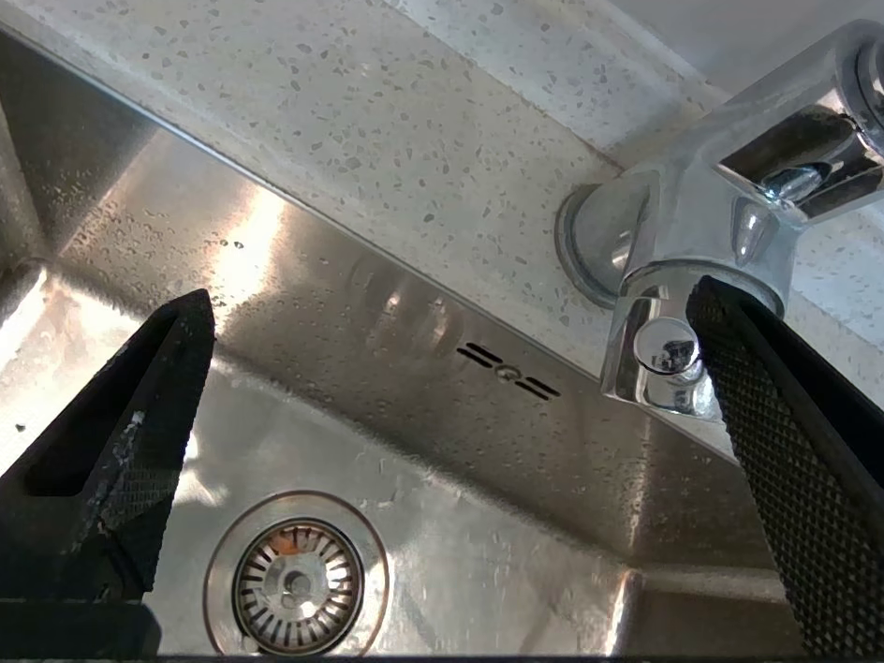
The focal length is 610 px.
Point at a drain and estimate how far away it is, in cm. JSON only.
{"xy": [299, 575], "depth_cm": 35.7}
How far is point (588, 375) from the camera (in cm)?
24.5
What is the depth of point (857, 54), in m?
0.161
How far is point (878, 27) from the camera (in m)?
0.165
